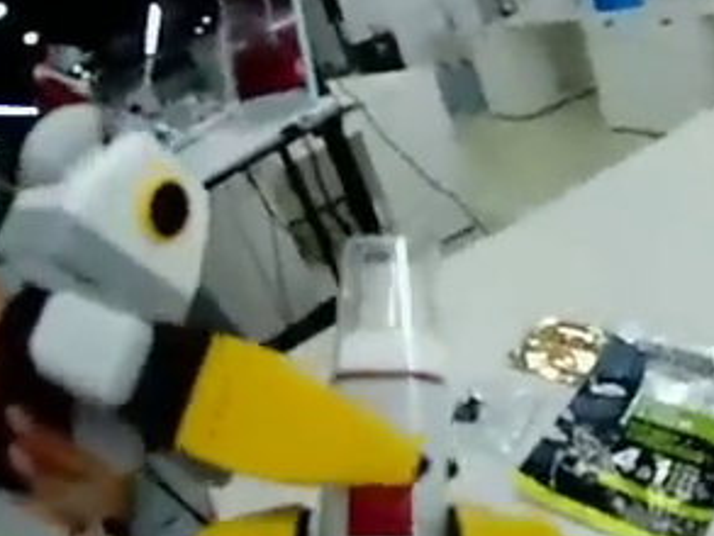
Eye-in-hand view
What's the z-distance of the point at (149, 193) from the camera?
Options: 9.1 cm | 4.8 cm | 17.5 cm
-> 17.5 cm
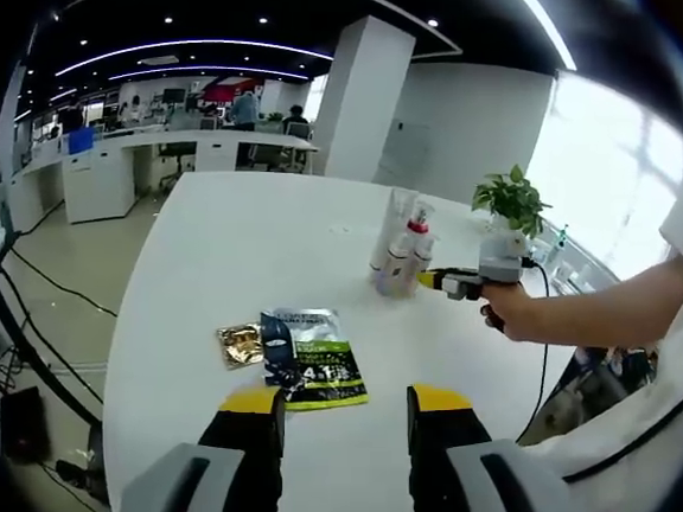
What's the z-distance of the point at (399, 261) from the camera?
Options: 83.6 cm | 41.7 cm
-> 41.7 cm
